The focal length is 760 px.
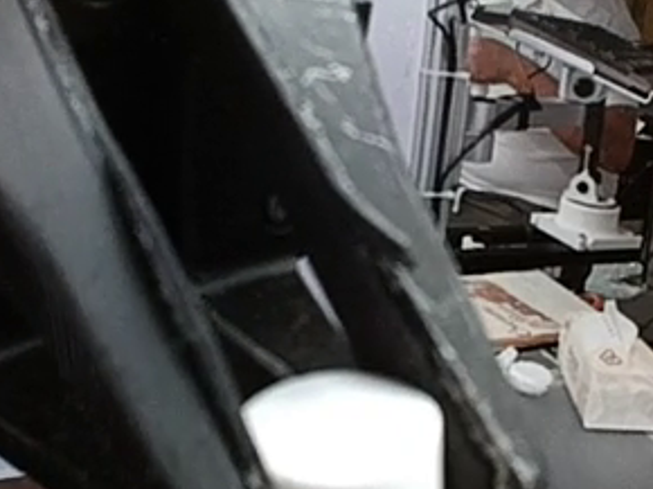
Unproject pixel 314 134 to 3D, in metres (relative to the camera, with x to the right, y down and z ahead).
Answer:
(-0.001, -0.010, 0.066)

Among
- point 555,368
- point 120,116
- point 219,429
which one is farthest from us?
point 555,368

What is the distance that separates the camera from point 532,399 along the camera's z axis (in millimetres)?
781

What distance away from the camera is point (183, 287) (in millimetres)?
55

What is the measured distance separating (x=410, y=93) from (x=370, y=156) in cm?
64.1

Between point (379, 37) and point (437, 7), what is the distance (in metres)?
0.058

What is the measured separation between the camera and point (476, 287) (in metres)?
1.060

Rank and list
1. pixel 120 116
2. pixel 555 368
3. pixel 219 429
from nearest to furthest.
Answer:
pixel 219 429
pixel 120 116
pixel 555 368

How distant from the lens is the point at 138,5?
89 mm

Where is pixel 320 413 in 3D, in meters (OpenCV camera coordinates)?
(0.000, 0.013, 0.056)

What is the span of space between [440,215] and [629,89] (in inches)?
8.63

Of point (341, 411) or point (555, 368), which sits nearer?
point (341, 411)

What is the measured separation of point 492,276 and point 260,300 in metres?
1.039

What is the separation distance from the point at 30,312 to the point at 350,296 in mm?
27

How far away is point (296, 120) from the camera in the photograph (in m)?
0.067

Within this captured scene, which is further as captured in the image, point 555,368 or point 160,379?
point 555,368

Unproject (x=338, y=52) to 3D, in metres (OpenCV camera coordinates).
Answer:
(0.001, -0.019, 0.074)

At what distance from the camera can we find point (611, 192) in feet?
4.203

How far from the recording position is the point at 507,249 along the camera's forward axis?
123.0 cm

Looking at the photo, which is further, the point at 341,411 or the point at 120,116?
the point at 120,116

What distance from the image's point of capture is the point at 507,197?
1.547 m

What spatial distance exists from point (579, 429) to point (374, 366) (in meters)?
0.734

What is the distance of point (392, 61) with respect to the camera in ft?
2.213
